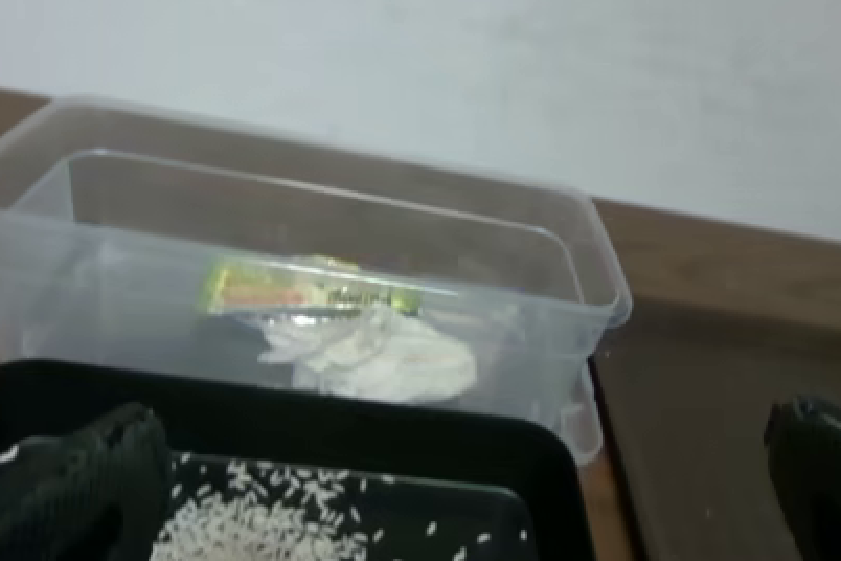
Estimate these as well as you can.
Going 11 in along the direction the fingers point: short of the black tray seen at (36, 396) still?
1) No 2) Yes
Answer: 1
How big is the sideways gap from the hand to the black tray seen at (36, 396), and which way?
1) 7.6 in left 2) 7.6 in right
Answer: 1
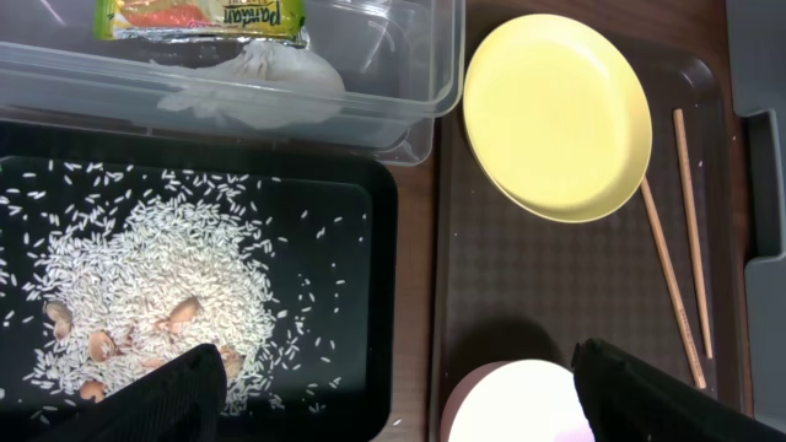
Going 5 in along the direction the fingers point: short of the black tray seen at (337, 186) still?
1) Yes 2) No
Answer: 1
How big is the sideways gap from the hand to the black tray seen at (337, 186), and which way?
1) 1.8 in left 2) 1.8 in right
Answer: 1
